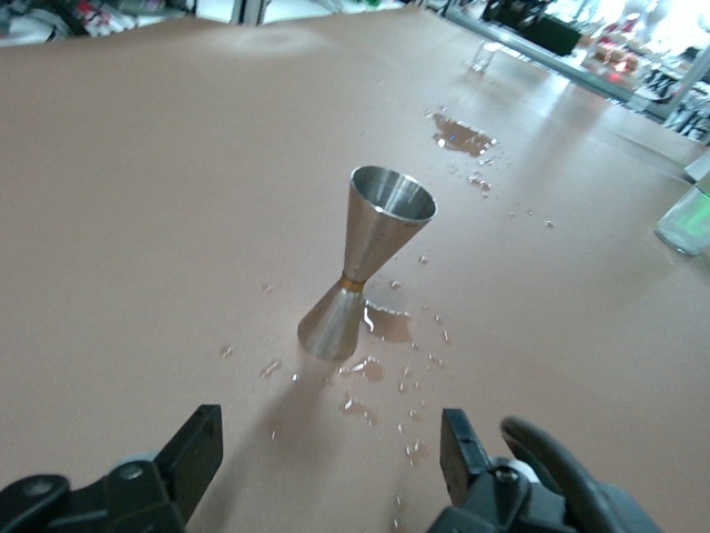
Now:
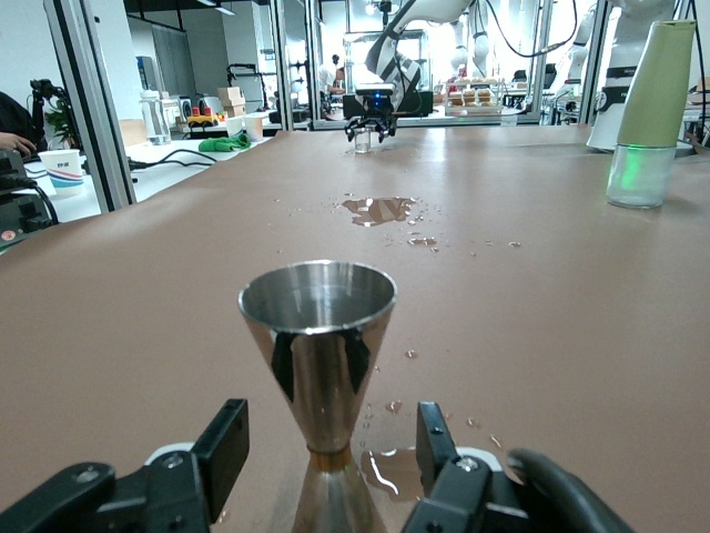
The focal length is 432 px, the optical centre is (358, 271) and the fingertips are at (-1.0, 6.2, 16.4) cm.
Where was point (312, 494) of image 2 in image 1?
[331, 297]
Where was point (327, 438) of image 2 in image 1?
[357, 271]
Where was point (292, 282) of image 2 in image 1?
[382, 178]
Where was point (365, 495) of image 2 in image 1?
[358, 315]
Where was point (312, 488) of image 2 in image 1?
[333, 293]
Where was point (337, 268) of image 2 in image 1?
[411, 184]
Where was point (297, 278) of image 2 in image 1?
[386, 177]
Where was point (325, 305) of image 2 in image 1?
[393, 201]
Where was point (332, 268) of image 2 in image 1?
[408, 182]
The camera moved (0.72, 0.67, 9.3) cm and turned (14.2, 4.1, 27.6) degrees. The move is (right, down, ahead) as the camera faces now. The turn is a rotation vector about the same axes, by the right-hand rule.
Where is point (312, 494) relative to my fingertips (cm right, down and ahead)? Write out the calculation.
Same point in image 1: (331, 297)
Lens distortion: small
Without the rotation = (331, 297) rotated by (-14.2, -4.1, -27.6) degrees = (341, 423)
Disparity in y = 423 - 494 = -71 px
Pixels from centre = 423 - 271 = 152 px
Depth = (focal length * move down - pixels from centre * move ahead) / disparity = (432 * 0.67 - 152 * 9.3) / (-71) = (289.44 - 1413.6) / (-71) = -1124.16 / (-71) = 15.8 cm
Right of the camera = (x - centre x) * depth / focal length = (312 - 358) * 15.8 / 432 = -1.7 cm
Down from the camera = (y - centre y) * depth / focal length = (494 - 271) * 15.8 / 432 = 8.2 cm
From the fingertips = (right, down, depth) - fingertips = (-1.7, 8.2, 15.8) - (-1.0, 6.2, 16.4) = (-0.7, 2.0, -0.6) cm
Between the fingers? no
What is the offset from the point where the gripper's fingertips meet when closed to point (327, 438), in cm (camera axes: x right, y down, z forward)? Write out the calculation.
Same point in image 1: (357, 271)
Lens distortion: small
Without the rotation = (357, 271) rotated by (-14.2, -4.1, -27.6) degrees = (353, 384)
Disparity in y = 384 - 438 = -54 px
Pixels from centre = 384 - 271 = 113 px
Depth = (focal length * move down - pixels from centre * move ahead) / disparity = (432 * 0.67 - 113 * 9.3) / (-54) = (289.44 - 1050.9) / (-54) = -761.46 / (-54) = 14.1 cm
Right of the camera = (x - centre x) * depth / focal length = (327 - 358) * 14.1 / 432 = -1.0 cm
Down from the camera = (y - centre y) * depth / focal length = (438 - 271) * 14.1 / 432 = 5.5 cm
From the fingertips = (right, down, depth) - fingertips = (-1.0, 5.5, 14.1) - (-1.0, 6.2, 16.4) = (0.0, -0.7, -2.3) cm
Between the fingers? yes
